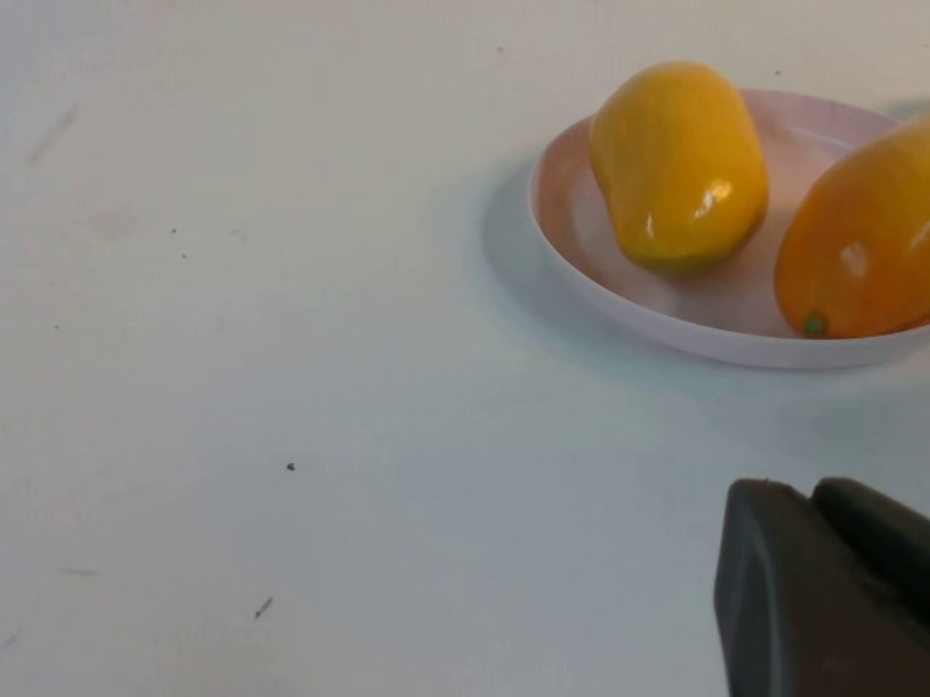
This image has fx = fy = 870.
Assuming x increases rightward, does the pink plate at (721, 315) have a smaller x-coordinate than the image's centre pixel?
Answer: No.
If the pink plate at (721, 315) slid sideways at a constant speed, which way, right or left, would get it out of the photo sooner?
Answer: Right.
